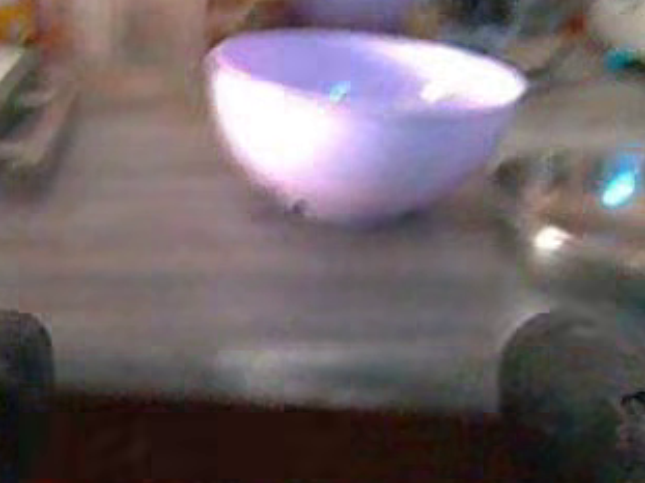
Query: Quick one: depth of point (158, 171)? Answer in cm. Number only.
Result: 41
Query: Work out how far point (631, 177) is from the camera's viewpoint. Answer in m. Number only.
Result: 0.42
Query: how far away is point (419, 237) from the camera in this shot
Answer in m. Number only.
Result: 0.37
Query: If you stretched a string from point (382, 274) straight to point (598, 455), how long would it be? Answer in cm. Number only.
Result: 26
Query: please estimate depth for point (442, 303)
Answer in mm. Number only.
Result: 323
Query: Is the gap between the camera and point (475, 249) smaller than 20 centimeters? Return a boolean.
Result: False
